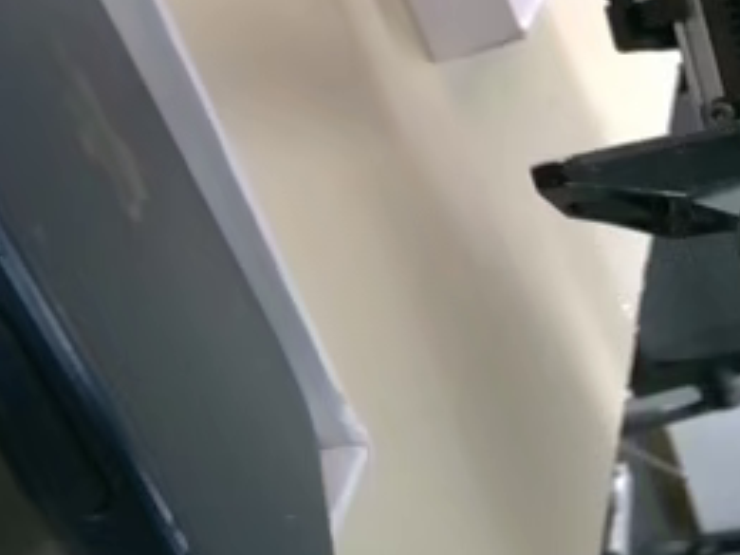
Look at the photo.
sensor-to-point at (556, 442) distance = 31.5 centimetres
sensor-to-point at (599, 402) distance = 36.3 centimetres
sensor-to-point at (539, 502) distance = 29.1 centimetres
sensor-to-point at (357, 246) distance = 23.7 centimetres
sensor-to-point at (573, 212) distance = 18.1 centimetres
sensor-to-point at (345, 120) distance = 24.8 centimetres
